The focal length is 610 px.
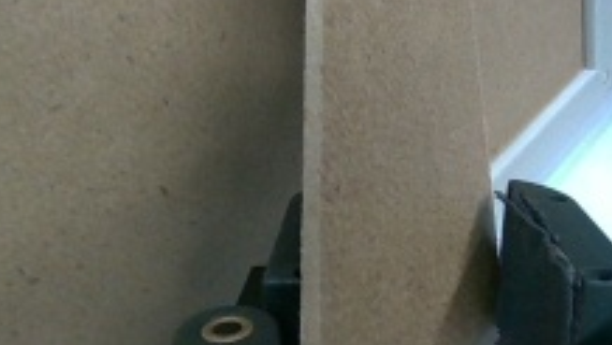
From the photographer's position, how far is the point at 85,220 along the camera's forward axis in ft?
0.352

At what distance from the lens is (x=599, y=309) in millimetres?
67

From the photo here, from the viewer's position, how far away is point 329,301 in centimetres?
7.2

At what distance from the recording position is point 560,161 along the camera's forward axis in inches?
8.39

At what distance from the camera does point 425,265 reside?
0.083 metres

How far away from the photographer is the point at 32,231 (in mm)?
102

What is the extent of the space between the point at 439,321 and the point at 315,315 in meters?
0.020

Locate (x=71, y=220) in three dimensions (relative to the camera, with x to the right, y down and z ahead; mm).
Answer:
(-39, 8, 106)

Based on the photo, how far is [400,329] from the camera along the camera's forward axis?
3.02 inches

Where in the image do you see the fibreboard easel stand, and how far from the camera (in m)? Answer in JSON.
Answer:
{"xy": [394, 214], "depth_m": 0.082}

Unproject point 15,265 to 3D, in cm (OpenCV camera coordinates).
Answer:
(-4.6, 1.5, 10.1)

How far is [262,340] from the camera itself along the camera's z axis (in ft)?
0.223
